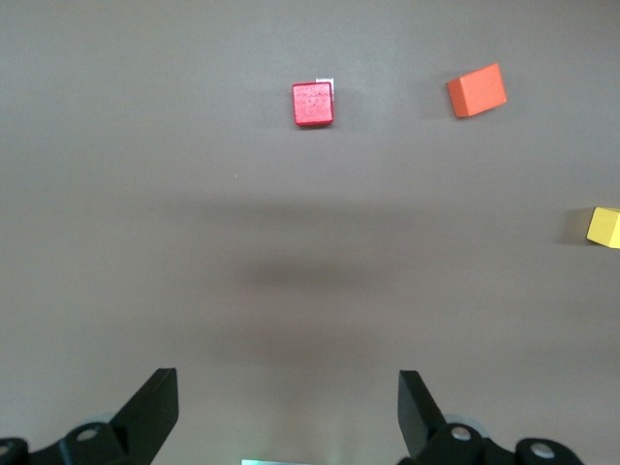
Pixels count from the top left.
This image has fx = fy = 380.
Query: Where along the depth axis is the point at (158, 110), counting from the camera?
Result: About 525mm
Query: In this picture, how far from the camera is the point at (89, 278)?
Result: About 594mm
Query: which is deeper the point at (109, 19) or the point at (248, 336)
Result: The point at (248, 336)
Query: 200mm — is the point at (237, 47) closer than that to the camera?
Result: Nope
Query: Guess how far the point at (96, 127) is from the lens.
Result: About 532mm
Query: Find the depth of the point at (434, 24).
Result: About 494mm
